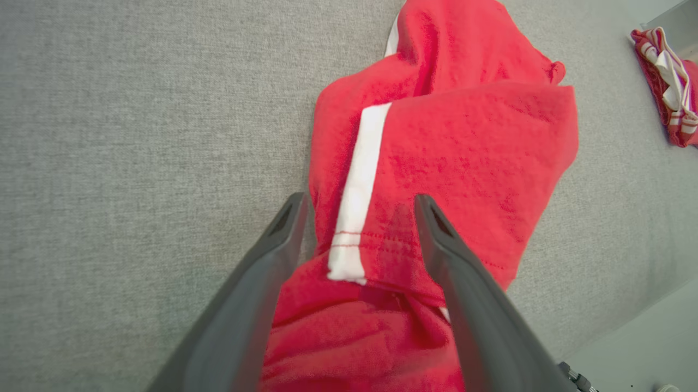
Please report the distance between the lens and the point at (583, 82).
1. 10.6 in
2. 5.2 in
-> 1
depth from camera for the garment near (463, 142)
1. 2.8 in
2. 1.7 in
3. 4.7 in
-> 3
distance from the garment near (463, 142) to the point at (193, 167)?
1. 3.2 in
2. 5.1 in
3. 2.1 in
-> 2
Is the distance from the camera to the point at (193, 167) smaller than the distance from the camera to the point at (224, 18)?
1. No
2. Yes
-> 2
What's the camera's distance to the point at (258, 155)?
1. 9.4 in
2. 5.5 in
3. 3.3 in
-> 2
